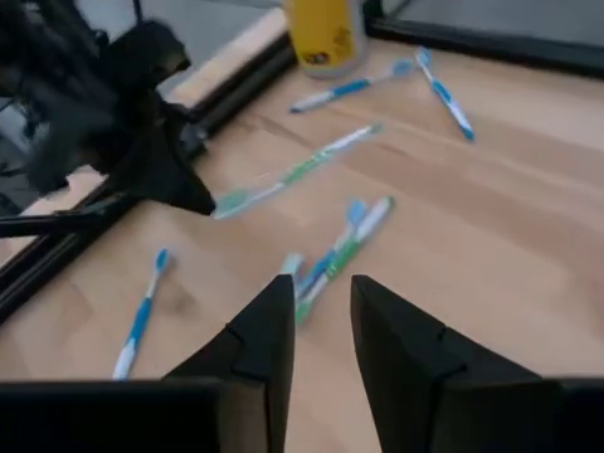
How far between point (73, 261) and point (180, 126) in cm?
32.9

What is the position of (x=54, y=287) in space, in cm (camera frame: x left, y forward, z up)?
(32.8, 52.8, -8.1)

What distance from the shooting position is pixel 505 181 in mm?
426

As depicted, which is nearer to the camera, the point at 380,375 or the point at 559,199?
the point at 380,375

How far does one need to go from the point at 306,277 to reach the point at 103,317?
24.9 cm

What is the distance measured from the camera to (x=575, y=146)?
42.6cm

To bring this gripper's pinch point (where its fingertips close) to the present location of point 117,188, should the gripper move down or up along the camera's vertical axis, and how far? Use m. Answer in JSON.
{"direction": "up", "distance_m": 0.046}

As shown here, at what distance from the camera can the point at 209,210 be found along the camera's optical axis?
322mm

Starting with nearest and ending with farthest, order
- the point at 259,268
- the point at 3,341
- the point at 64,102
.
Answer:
the point at 64,102, the point at 259,268, the point at 3,341

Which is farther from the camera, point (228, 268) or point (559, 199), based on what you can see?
point (228, 268)

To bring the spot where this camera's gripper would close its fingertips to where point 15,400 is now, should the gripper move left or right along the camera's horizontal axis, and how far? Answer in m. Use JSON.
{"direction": "left", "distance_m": 0.031}

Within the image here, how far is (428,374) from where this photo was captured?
63 millimetres

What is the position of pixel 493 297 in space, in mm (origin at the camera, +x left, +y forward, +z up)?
(-167, 361, -62)

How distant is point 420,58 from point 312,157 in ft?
0.70

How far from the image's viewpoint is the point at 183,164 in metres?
0.31

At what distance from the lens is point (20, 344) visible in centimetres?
48.8

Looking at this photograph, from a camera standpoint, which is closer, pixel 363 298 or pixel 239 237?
pixel 363 298

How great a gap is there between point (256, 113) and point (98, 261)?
1.018 feet

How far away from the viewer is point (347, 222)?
1.489 feet

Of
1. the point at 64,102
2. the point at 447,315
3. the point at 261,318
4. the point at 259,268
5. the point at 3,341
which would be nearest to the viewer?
the point at 261,318

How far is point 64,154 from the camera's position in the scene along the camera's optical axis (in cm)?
23.6

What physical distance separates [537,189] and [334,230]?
20.7cm

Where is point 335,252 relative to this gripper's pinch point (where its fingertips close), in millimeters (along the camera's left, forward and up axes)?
(-28, 324, -9)

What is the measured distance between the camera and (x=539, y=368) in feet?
1.05

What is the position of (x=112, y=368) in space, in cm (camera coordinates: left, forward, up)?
(20.3, 43.0, -15.1)

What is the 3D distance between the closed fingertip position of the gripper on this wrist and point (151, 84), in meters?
0.25
